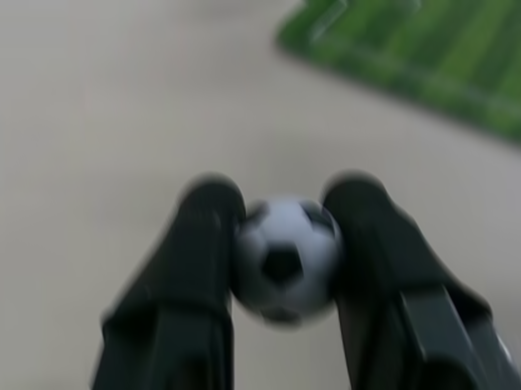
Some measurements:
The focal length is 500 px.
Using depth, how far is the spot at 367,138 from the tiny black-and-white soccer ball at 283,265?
Approx. 109 millimetres
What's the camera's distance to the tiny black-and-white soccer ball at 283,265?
Approx. 77 millimetres
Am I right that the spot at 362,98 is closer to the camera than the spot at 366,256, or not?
No
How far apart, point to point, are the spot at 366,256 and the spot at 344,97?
Approx. 127 millimetres
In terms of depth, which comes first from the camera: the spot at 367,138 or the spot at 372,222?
The spot at 372,222
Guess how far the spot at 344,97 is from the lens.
Approx. 189 millimetres
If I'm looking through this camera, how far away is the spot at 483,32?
Approx. 212 millimetres
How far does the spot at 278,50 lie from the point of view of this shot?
Approx. 208 millimetres
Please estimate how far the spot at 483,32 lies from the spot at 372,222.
Approx. 173 millimetres
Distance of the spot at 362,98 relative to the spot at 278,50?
Approx. 43 millimetres
